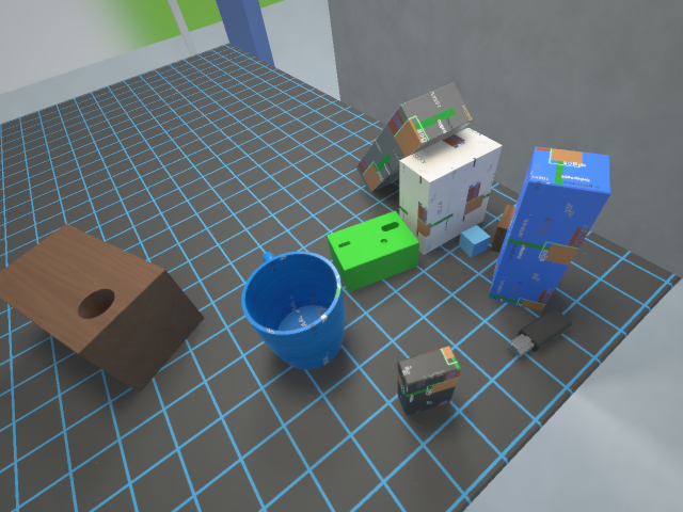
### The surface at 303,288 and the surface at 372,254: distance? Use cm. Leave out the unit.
7

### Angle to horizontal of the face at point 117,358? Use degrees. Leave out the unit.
90

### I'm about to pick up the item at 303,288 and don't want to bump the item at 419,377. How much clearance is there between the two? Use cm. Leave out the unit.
5

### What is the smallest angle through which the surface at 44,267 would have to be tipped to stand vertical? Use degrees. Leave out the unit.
90

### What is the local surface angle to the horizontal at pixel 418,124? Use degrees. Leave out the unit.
39

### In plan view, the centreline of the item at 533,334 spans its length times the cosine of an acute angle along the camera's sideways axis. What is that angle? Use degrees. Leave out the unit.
29

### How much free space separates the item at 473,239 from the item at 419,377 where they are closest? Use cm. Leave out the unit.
13

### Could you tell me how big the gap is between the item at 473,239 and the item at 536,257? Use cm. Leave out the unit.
2

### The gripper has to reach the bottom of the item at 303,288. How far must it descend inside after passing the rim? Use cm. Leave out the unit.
7

